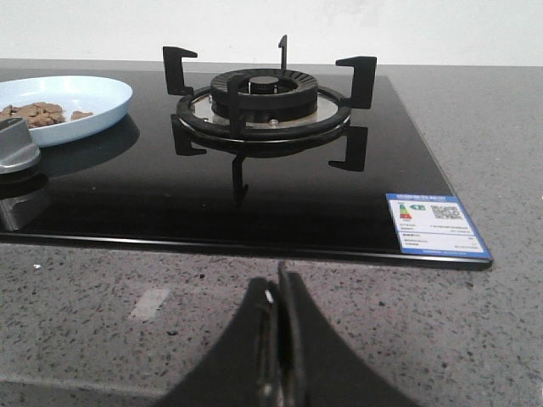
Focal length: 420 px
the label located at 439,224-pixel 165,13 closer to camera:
The label located at 439,224.
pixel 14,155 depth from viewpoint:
29 cm.
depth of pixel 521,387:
16 cm.
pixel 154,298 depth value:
21 cm.
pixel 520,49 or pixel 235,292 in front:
Pixel 235,292.
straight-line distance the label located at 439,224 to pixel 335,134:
16 cm.
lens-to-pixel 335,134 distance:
38 cm.
